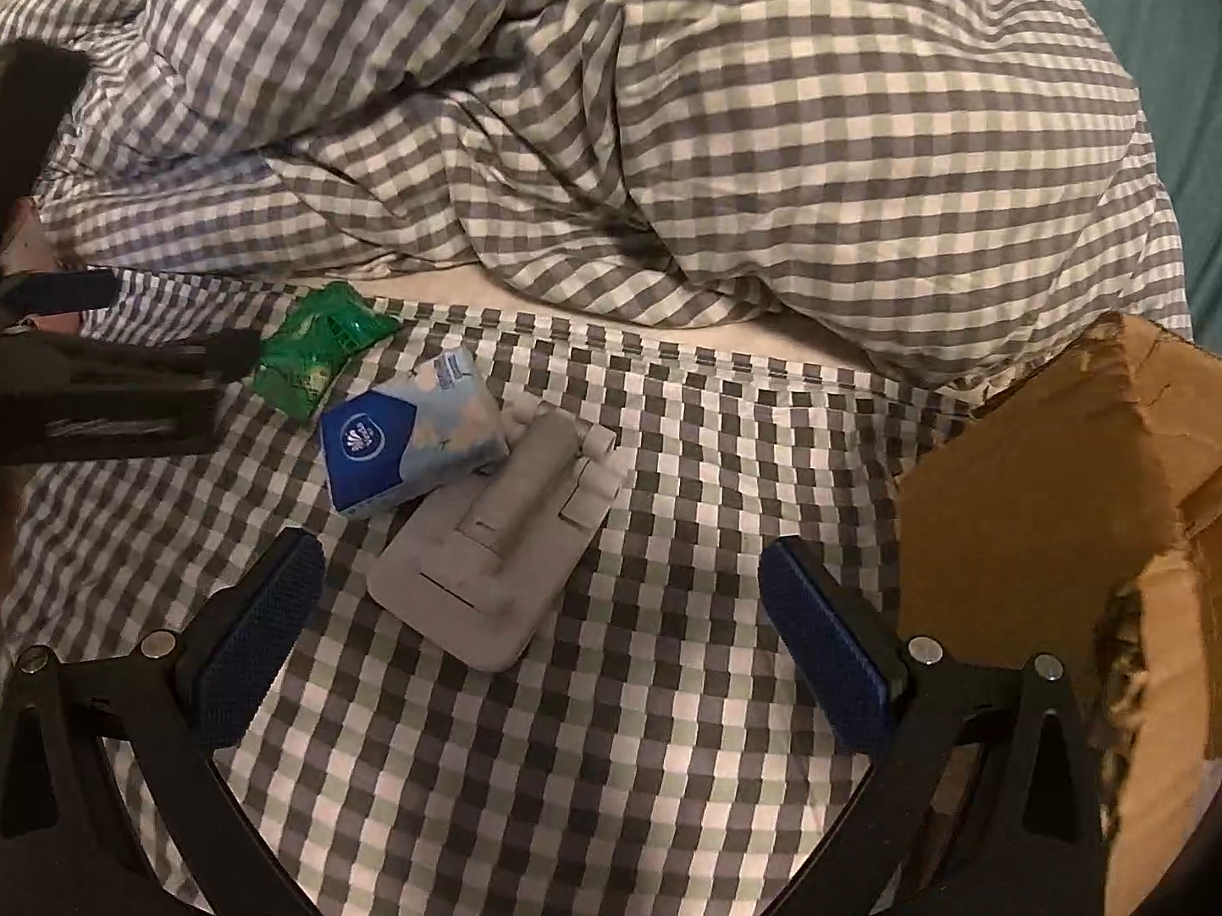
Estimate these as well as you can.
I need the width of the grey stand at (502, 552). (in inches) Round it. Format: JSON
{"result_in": 2}
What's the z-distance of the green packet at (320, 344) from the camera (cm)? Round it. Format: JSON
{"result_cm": 25}
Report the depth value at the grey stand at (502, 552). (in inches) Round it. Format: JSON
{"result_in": 7}
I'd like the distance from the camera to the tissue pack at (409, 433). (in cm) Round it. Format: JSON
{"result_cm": 20}
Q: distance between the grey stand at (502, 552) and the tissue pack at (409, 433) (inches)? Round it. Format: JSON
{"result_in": 2}
